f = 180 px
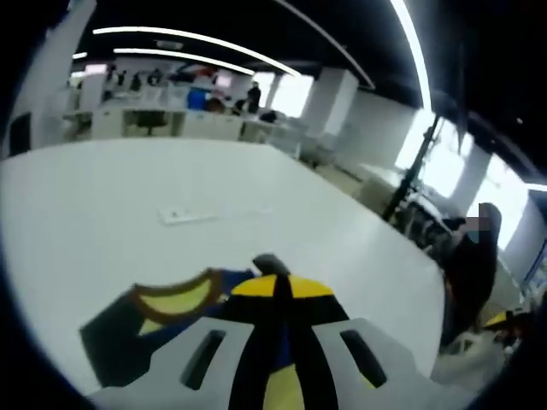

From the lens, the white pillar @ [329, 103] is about 3610 mm away.
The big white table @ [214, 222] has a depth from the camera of 351 mm.
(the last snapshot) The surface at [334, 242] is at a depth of 434 mm.
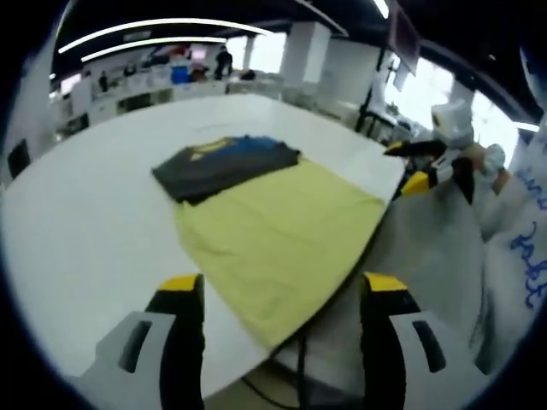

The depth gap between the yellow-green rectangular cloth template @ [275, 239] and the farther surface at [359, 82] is 3383 mm.
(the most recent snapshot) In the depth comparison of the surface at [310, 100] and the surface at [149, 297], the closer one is the surface at [149, 297].
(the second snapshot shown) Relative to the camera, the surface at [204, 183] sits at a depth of 311 mm.
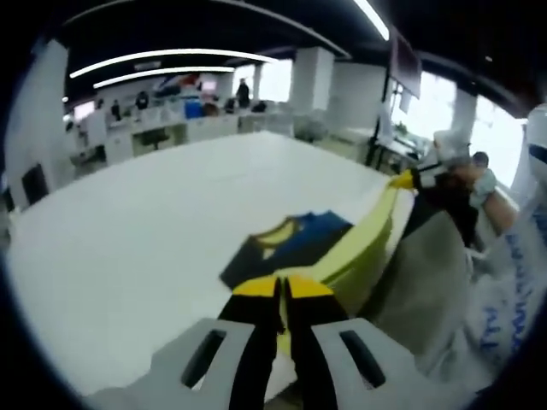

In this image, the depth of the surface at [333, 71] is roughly 4059 mm.
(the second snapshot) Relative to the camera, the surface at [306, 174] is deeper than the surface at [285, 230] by 138 mm.
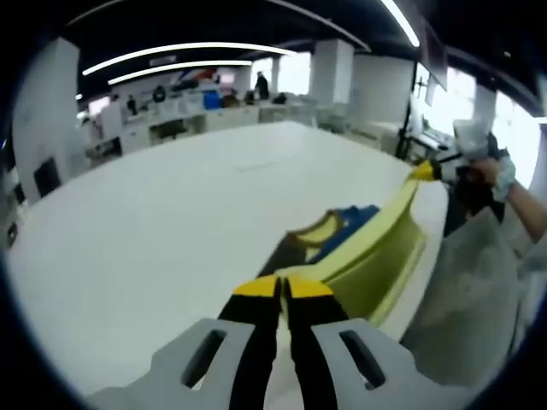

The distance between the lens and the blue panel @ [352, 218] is 380 mm.
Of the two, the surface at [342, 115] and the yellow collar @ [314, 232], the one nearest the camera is the yellow collar @ [314, 232].
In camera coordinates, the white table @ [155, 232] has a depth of 311 mm.
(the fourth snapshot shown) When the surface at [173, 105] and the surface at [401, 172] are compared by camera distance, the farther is the surface at [173, 105].
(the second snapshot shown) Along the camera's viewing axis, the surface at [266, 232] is 261 mm out.
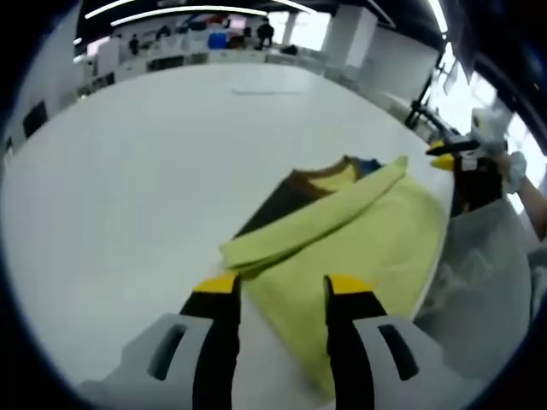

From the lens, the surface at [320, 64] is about 2114 mm away.
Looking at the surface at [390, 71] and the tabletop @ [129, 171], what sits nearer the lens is the tabletop @ [129, 171].
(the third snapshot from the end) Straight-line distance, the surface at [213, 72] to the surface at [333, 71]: 3911 mm.
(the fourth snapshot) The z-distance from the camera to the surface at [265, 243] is 319 mm.
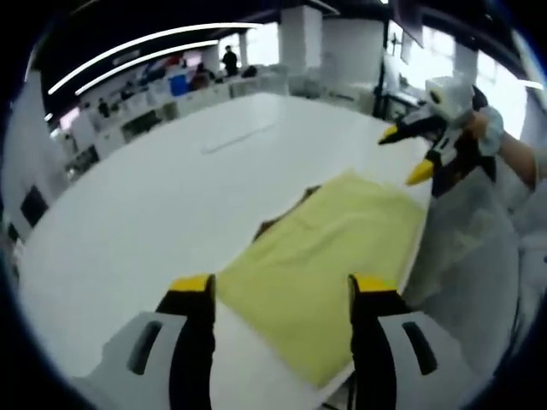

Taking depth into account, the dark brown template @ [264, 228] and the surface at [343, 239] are 129 mm apart.
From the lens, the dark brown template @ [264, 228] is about 294 mm away.
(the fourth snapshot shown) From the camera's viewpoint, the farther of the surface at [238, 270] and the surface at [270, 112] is the surface at [270, 112].
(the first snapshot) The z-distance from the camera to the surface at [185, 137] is 1833 mm.
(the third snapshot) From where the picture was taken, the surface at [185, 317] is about 221 mm away.
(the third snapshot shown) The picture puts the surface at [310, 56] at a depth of 3365 mm.
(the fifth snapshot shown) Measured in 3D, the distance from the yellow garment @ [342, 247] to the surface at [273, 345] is 119 mm.
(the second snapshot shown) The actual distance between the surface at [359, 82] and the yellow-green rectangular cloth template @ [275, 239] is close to 5009 mm.
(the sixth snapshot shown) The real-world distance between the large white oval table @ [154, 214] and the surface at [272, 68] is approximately 3025 mm.
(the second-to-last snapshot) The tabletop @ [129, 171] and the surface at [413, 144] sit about 795 mm from each other.
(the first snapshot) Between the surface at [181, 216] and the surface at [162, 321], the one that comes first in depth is the surface at [162, 321].
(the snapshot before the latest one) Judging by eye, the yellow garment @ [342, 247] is 180 mm from the camera.
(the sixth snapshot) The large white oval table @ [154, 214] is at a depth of 324 mm.
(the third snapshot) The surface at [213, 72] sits 4747 mm from the camera.
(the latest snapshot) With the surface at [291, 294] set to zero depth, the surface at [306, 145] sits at 297 mm.
